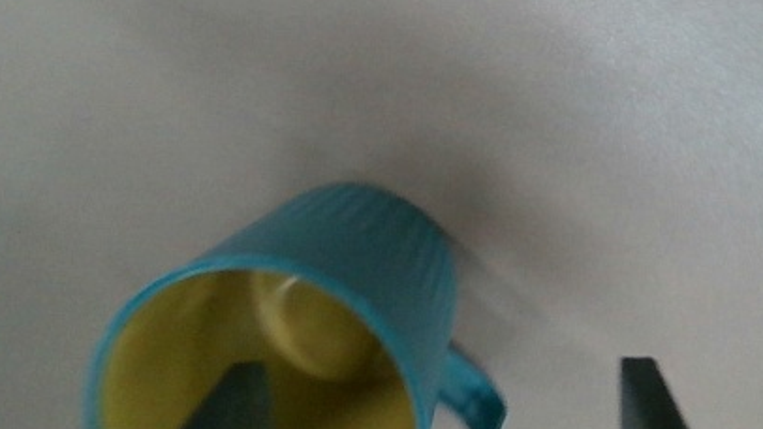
The remaining forward travel before the fingers are even with the cup at <356, 251> is 26 mm.
Relative to my fingers, the cup at <356, 251> is on my left.
Aligning the fingers with the cup at <356, 251>, as seen in the wrist camera, takes a vertical move of 23 mm up.
